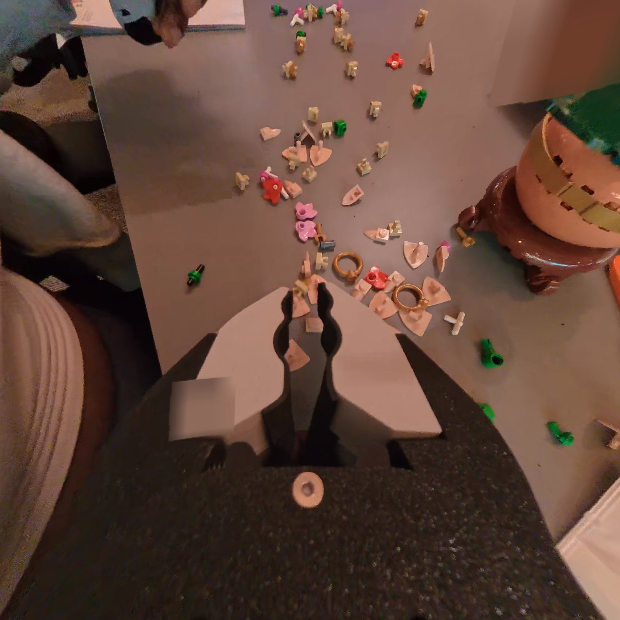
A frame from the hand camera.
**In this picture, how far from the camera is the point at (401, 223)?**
It's about 7.1 in away.

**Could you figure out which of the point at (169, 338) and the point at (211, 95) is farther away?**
The point at (211, 95) sits farther back.

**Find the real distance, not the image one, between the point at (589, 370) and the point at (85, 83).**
74.5 in

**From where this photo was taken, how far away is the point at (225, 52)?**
9.2 in or so.

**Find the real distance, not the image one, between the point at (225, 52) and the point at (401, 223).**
Best guess: 8.9 in.

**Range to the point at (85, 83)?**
46.5 in or so.

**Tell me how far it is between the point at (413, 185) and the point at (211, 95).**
It comes to 7.1 in.

